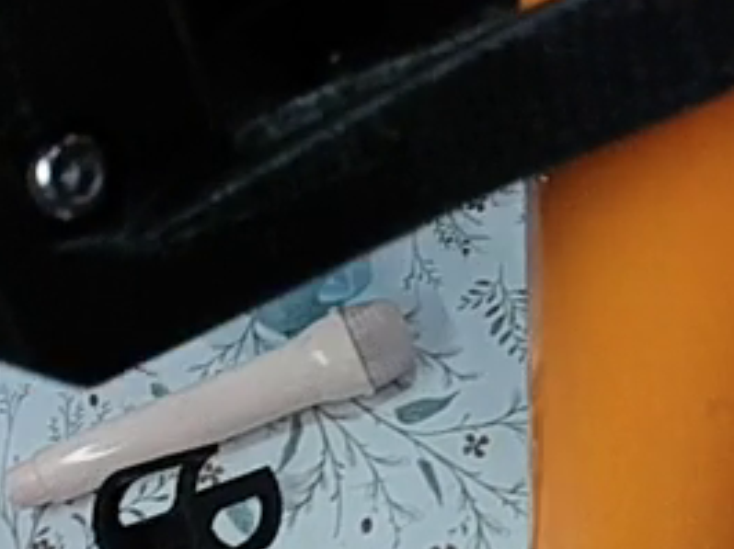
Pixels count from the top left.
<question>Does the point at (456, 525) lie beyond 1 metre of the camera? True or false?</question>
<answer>false</answer>
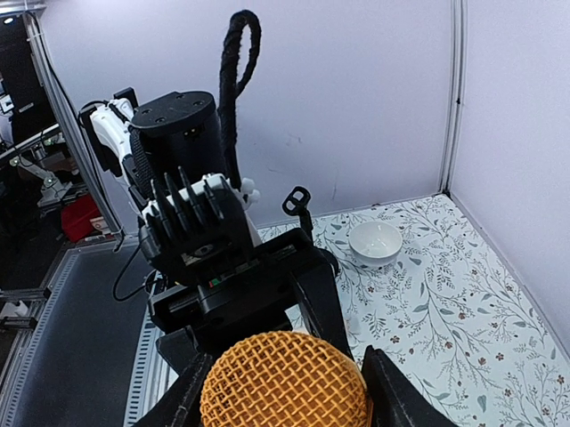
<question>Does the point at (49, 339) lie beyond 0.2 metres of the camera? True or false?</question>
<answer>true</answer>
